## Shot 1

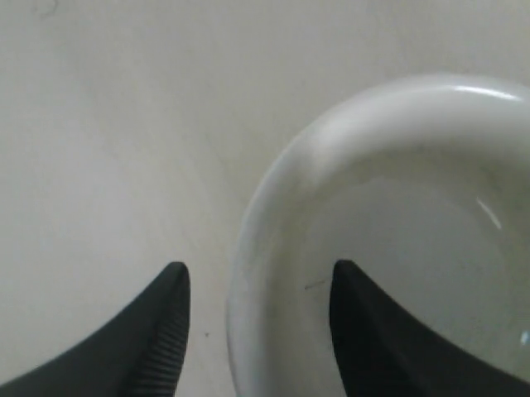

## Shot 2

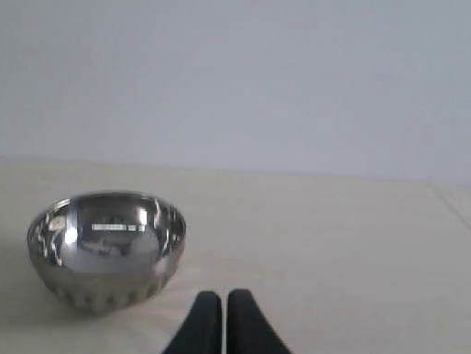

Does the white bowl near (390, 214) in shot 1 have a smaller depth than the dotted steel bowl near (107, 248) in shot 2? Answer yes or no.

Yes.

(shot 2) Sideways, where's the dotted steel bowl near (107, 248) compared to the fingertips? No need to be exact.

12 cm to the left.

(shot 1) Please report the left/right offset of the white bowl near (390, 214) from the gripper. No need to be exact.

5 cm to the right.

